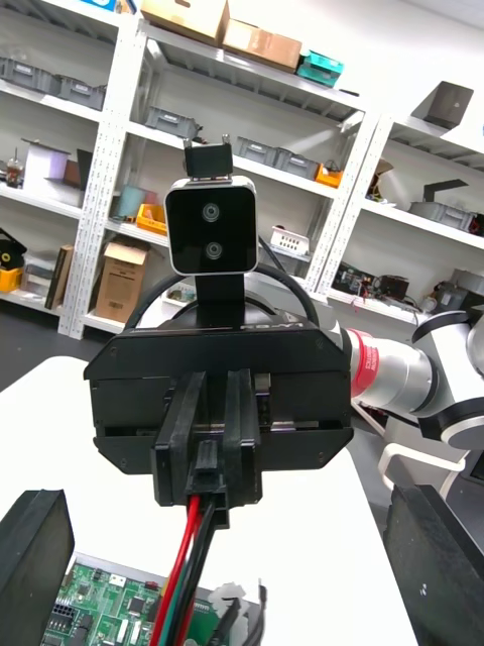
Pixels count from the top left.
### What distance separates point (375, 262) from the camera?
Options: 2.8 m | 4.3 m
2.8 m

### What depth would a depth sensor at the camera report for point (422, 406)? Round it.
0.4 m

### Compute the norm of the vector from point (421, 34) to point (375, 262).
Options: 1.3 m | 2.2 m
1.3 m

### Report the depth value at point (137, 88).
Options: 2.1 m | 4.4 m
2.1 m

### Distance of point (139, 601) from the lens?
Options: 0.3 m | 0.7 m
0.3 m

### Estimate how far from the lens point (26, 206) is.
Options: 2.5 m | 1.5 m | 0.9 m
2.5 m

### How far off is point (421, 34) from whoever took this picture?
Options: 4.1 m | 2.2 m
2.2 m

### Not the pixel distance, the real one: how far is point (26, 206) from point (204, 384)?
Options: 1.3 m | 2.8 m
2.8 m

